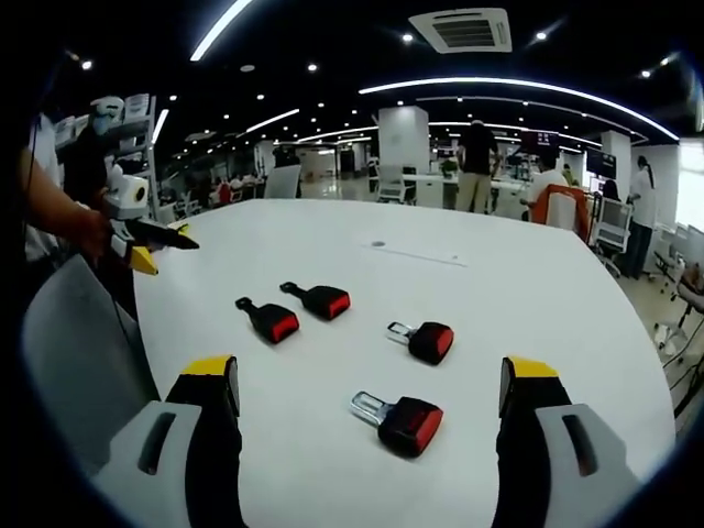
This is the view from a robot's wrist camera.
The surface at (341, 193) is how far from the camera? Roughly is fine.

204 inches

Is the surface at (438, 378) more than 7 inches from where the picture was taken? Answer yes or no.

yes

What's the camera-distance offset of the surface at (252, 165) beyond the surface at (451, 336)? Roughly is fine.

225 inches

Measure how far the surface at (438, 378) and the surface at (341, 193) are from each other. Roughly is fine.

207 inches

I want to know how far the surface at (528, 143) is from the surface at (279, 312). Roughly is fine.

152 inches

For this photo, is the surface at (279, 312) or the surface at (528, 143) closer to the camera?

the surface at (279, 312)

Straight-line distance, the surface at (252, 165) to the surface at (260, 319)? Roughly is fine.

277 inches

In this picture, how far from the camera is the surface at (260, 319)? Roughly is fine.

12 inches

